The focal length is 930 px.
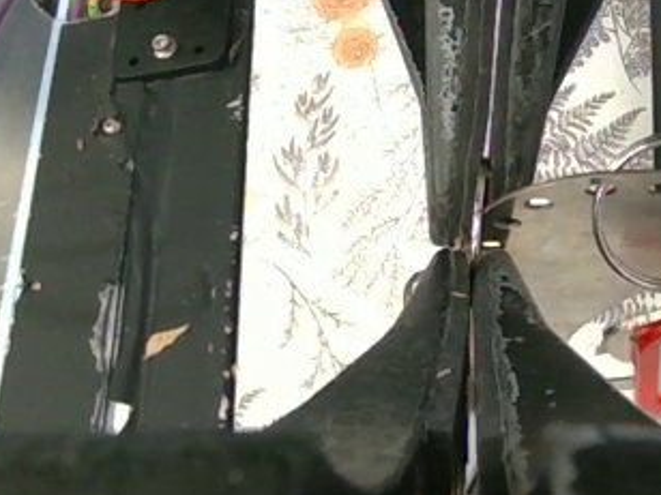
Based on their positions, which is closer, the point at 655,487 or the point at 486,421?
the point at 655,487

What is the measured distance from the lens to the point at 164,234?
50.8 cm

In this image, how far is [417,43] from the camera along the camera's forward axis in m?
0.17

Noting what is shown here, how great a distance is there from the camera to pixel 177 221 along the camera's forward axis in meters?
0.51

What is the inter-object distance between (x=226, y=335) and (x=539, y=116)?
0.35m

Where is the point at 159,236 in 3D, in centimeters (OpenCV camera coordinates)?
(-8.7, -0.7, 50.8)

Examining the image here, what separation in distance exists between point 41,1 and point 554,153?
0.35 m

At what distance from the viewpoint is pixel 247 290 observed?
0.48 metres

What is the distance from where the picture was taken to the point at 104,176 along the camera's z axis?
0.53 m

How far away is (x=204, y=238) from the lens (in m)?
0.50

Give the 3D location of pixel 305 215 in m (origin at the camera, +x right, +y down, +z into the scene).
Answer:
(-0.011, -0.017, 0.487)

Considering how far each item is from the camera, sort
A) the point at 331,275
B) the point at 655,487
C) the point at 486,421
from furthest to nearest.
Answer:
the point at 331,275 → the point at 486,421 → the point at 655,487

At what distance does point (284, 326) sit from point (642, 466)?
1.432 feet

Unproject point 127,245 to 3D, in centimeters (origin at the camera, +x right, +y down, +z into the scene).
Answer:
(-10.4, -0.3, 51.3)

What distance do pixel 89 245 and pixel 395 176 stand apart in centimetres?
16.8

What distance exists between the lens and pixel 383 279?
18.05 inches

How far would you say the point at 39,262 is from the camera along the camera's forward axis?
0.52 meters

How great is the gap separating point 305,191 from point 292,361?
89 mm

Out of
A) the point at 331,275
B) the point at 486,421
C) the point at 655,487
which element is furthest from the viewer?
the point at 331,275

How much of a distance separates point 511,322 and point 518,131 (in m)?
0.04

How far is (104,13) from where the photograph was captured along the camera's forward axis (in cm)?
58.3

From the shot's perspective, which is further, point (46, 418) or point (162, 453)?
point (46, 418)
